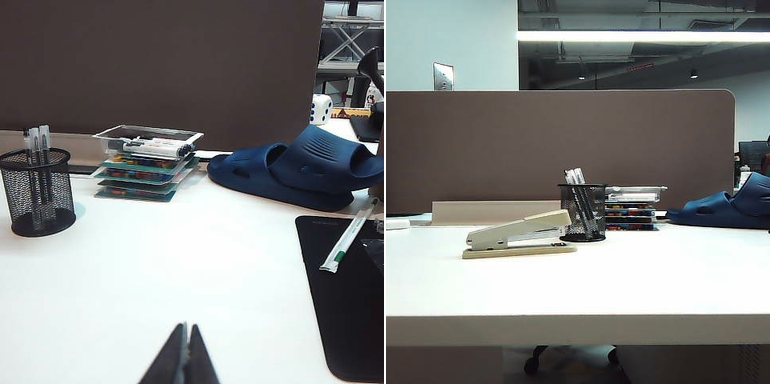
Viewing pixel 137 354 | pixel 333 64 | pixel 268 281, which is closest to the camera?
pixel 137 354

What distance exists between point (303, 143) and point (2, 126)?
2.212 ft

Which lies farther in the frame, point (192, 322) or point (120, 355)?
point (192, 322)

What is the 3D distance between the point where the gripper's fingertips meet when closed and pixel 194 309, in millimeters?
280

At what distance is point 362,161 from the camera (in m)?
0.562

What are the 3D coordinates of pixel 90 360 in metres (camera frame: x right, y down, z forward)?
(-0.083, 0.140, 0.312)

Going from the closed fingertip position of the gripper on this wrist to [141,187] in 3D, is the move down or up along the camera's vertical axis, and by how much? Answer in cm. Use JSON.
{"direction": "up", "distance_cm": 4.4}

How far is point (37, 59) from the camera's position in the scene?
30.74 inches

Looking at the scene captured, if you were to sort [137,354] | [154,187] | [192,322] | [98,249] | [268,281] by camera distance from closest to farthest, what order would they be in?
[137,354]
[192,322]
[268,281]
[98,249]
[154,187]

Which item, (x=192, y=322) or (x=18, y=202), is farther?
(x=18, y=202)

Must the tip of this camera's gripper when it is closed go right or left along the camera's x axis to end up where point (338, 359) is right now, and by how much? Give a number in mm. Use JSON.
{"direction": "right", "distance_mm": 124}

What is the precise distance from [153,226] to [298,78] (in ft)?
1.386

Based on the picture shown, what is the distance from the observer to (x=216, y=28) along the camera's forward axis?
697 mm

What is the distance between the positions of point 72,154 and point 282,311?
59.9cm

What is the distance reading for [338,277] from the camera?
40.2 centimetres

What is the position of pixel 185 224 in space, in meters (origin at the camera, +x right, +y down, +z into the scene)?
(-0.010, 0.047, 0.532)

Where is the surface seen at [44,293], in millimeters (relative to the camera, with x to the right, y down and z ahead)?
(-153, 106, 396)

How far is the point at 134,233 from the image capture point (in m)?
0.511

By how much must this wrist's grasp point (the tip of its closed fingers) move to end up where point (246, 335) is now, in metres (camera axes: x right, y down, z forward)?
(0.051, 0.094, 0.235)

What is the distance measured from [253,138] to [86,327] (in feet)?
1.763

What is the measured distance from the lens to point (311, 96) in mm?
717

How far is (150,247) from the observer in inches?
18.67

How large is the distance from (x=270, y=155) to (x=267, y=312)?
32.8 centimetres

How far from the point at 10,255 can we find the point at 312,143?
44.8 centimetres

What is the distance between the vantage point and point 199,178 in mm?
703

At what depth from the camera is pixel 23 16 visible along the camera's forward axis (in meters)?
0.750

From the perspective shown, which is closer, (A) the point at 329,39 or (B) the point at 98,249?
(B) the point at 98,249
